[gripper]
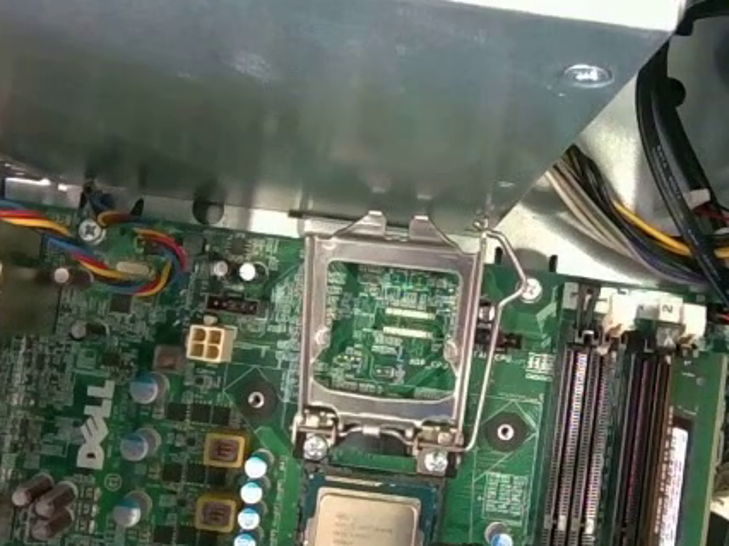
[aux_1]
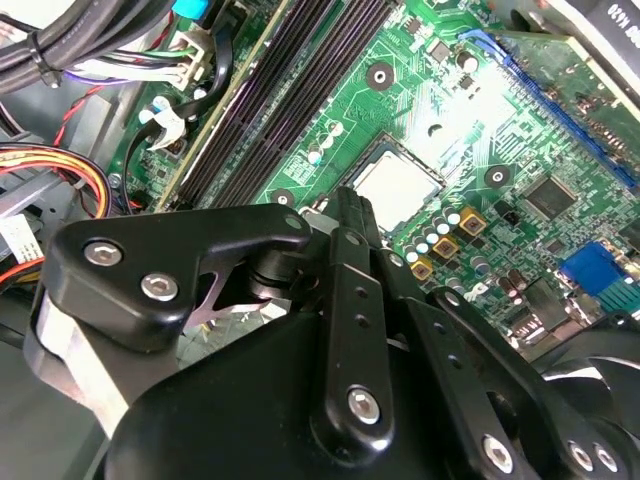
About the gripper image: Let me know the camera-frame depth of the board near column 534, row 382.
201 mm
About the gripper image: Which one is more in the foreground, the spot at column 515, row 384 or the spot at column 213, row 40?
the spot at column 213, row 40
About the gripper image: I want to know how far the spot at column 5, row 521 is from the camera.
201 mm
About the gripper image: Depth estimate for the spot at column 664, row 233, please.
194 mm
